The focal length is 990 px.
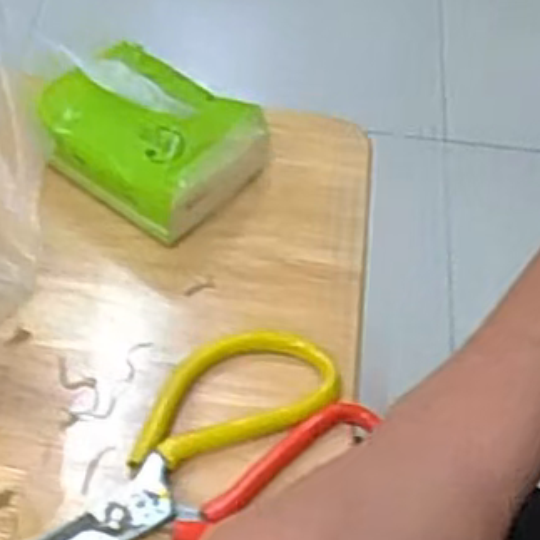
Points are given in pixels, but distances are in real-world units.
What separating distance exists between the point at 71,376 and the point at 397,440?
0.675 feet

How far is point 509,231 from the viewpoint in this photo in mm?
1379

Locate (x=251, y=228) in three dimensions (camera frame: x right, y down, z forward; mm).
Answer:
(-10, -22, 536)

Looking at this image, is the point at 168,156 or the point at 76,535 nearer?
the point at 76,535

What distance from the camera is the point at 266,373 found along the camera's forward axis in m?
0.48

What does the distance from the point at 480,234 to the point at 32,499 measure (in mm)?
1035

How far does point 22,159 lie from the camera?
0.41m

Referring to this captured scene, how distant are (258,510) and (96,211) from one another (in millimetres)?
268

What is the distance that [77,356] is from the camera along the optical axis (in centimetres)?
47.7

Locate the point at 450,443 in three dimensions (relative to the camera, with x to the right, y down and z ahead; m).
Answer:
(0.057, 0.055, 0.313)

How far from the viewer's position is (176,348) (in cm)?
48.8

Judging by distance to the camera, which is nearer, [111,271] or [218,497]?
[218,497]

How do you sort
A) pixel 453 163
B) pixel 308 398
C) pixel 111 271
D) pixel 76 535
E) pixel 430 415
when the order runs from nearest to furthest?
pixel 430 415 < pixel 76 535 < pixel 308 398 < pixel 111 271 < pixel 453 163

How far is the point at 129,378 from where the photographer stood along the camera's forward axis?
47.4 centimetres

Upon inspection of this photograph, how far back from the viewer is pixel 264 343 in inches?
19.09

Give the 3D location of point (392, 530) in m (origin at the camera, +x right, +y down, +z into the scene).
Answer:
(0.035, 0.076, 0.287)

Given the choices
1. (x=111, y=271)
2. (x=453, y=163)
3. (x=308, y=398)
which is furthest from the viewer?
(x=453, y=163)

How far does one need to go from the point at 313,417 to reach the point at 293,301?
0.242ft

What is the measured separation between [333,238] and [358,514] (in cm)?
26.1

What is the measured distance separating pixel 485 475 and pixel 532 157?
1.09 metres

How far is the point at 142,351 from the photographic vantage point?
1.588 ft

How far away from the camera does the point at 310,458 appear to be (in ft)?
1.51
